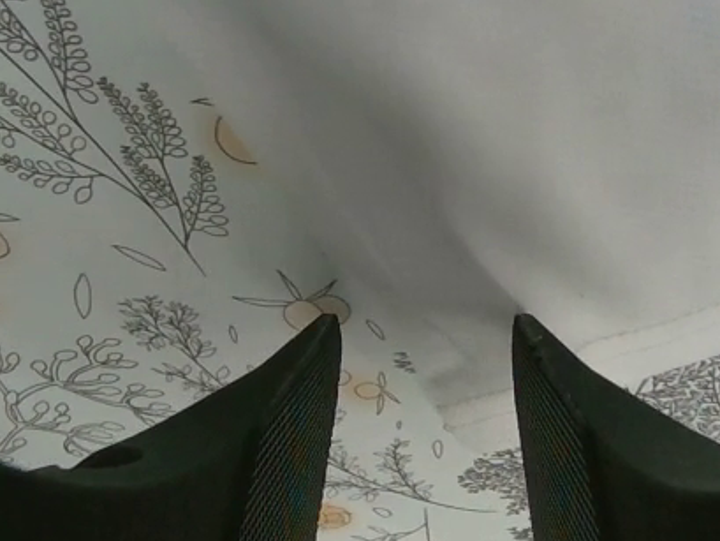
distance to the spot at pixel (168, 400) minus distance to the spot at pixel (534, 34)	7.3 centimetres
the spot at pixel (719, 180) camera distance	12.6 centimetres
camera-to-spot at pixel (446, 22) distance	10.7 centimetres
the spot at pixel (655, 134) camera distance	12.0 centimetres
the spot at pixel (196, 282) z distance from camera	15.0 centimetres
